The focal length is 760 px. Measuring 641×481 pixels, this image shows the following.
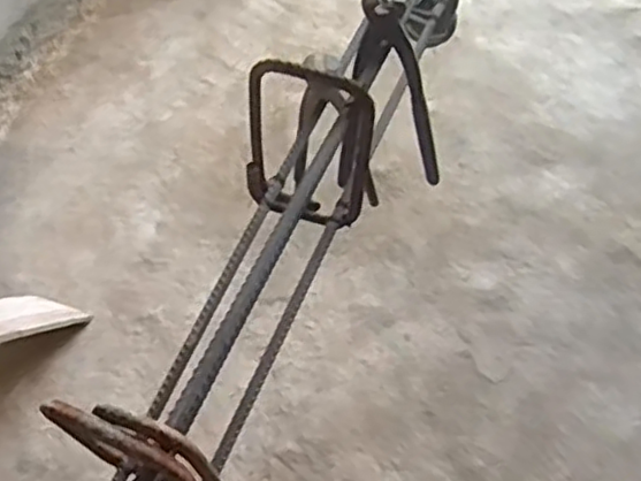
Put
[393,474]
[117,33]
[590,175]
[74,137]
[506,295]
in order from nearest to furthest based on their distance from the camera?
[393,474], [506,295], [590,175], [74,137], [117,33]

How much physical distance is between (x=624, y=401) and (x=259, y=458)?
2.509 ft

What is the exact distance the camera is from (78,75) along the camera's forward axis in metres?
2.318

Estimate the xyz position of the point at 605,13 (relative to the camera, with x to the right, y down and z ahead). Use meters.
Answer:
(0.886, -0.705, 2.322)

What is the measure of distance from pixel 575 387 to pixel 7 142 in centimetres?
168.2

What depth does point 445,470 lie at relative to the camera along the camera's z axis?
4.918 ft

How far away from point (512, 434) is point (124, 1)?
190.6 centimetres

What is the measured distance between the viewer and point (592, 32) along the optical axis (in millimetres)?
2292

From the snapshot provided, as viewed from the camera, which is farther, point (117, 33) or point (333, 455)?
point (117, 33)

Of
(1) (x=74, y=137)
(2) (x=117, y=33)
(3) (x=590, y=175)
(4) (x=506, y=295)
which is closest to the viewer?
(4) (x=506, y=295)

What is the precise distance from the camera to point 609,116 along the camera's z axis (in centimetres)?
206.7

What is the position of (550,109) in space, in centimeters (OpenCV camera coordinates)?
(64.0, -36.3, 208.4)

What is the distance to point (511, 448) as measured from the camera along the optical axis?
1.513 metres

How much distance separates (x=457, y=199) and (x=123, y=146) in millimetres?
947

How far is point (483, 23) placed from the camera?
2.311 meters

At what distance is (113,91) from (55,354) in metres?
0.886

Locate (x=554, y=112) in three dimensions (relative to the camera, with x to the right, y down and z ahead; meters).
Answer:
(0.647, -0.355, 2.076)

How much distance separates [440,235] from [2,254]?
1.110 meters

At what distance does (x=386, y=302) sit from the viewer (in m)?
1.722

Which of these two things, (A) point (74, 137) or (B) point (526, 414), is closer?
(B) point (526, 414)

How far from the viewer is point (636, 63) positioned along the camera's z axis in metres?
2.229

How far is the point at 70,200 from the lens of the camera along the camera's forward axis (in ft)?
6.701
